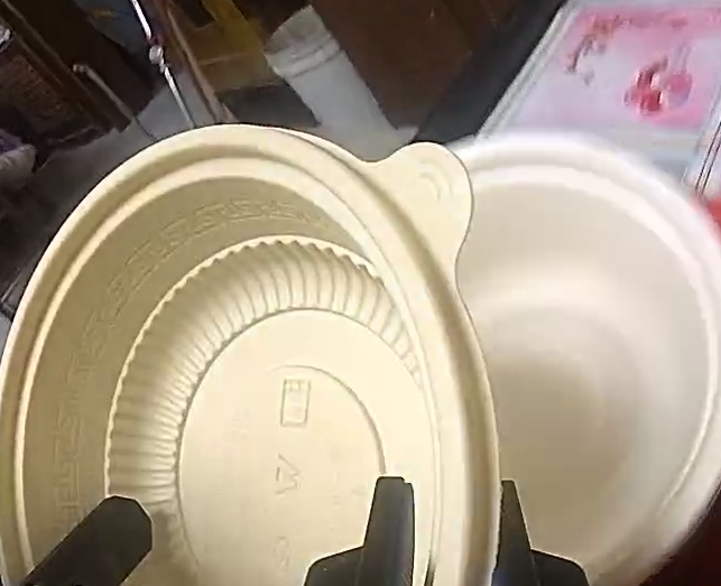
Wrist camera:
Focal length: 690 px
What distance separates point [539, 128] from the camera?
38.5 cm
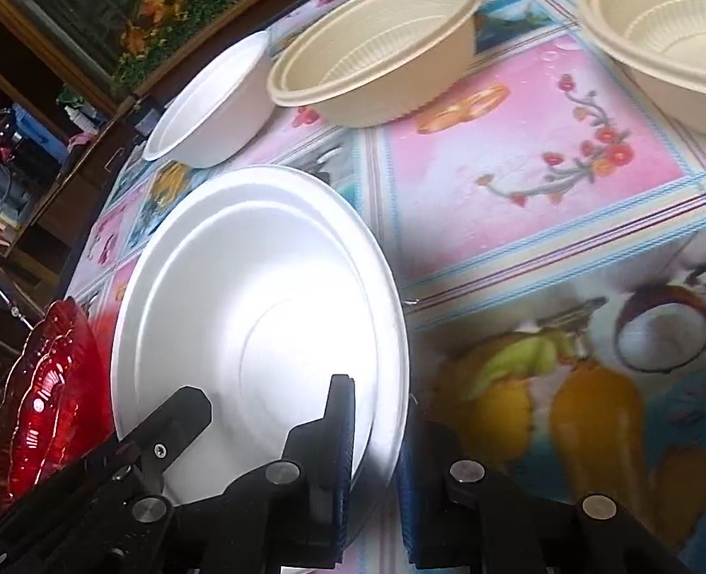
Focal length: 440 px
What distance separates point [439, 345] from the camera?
15.2 cm
